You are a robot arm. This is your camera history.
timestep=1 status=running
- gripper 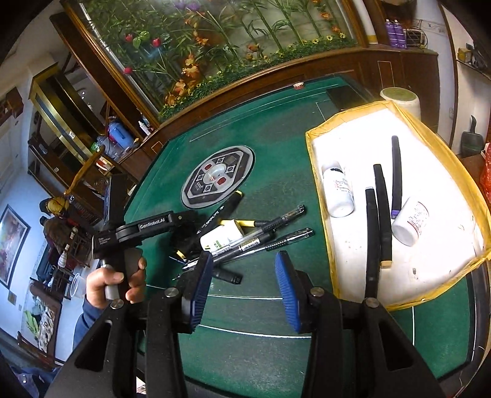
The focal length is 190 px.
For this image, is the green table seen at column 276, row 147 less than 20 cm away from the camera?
No.
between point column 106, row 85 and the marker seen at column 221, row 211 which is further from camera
point column 106, row 85
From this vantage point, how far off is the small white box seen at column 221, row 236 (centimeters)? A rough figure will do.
26
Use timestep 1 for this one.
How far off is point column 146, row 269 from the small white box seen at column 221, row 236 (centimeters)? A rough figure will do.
20
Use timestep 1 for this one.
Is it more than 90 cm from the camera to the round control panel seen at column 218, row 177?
No.
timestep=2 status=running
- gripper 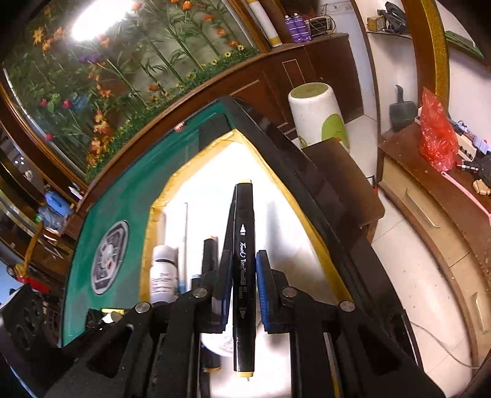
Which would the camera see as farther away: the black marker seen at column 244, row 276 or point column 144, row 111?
point column 144, row 111
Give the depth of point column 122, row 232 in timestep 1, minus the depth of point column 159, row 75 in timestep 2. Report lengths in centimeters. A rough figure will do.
-76
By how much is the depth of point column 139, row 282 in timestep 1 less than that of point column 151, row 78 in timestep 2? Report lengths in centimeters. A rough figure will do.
73
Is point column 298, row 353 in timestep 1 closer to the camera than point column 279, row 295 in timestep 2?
No.
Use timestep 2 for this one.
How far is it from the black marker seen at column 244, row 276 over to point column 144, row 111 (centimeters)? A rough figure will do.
141
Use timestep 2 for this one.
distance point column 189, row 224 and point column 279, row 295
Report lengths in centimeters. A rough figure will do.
20
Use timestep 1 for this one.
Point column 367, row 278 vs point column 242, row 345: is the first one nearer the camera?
Yes.
